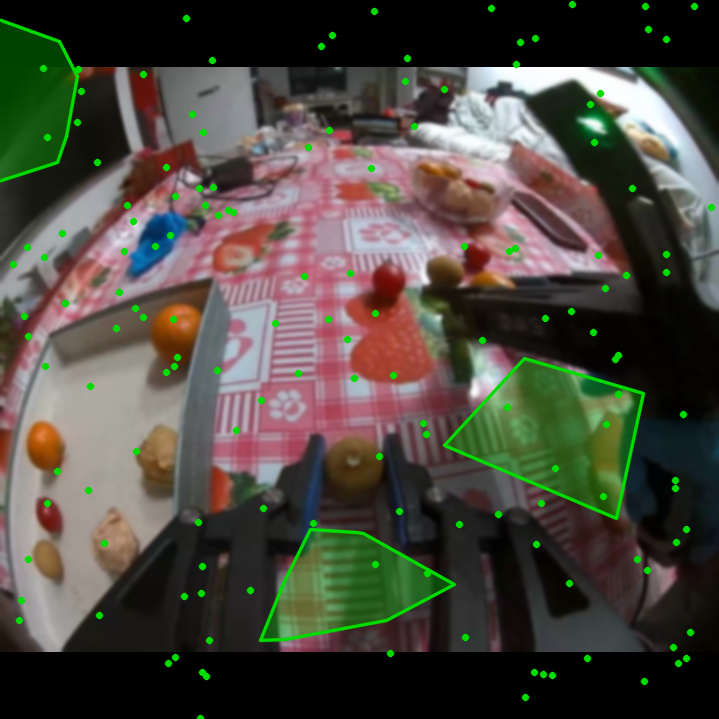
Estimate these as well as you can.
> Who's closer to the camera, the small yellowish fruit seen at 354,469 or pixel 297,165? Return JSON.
{"value": "small yellowish fruit seen at 354,469"}
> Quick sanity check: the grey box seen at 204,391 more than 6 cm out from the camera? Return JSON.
{"value": true}
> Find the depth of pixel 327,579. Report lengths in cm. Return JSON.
{"value_cm": 9.3}
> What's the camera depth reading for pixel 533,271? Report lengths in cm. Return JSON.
{"value_cm": 20.5}
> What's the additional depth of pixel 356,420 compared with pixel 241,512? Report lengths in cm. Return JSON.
{"value_cm": 6.7}
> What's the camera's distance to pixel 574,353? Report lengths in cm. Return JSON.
{"value_cm": 6.4}
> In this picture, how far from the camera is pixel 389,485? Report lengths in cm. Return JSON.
{"value_cm": 9.4}
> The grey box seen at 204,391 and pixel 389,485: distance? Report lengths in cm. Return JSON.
{"value_cm": 9.7}
